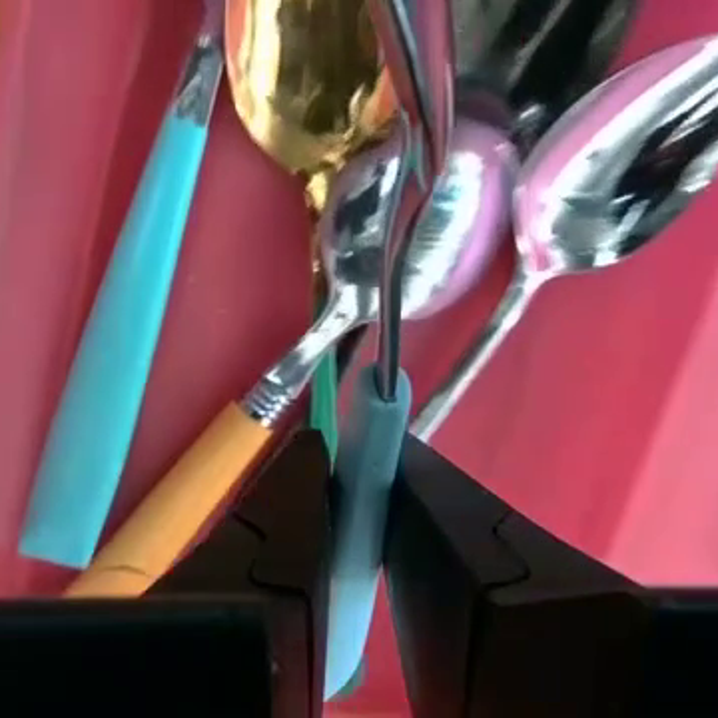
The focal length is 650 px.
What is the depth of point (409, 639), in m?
0.090
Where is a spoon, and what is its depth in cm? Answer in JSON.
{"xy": [631, 156], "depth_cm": 14.7}
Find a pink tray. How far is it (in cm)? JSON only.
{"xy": [697, 419], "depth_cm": 19.1}
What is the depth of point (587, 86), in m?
0.149
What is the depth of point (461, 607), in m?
0.069
